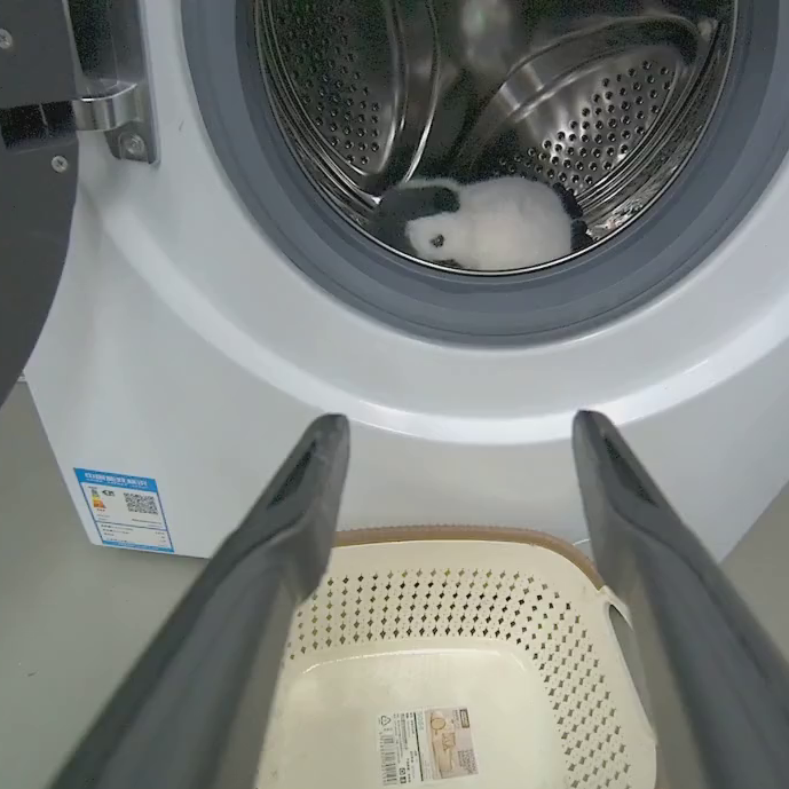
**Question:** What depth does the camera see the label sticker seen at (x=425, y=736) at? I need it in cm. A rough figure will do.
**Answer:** 48 cm

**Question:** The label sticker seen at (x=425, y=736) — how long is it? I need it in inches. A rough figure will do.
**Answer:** 3 in

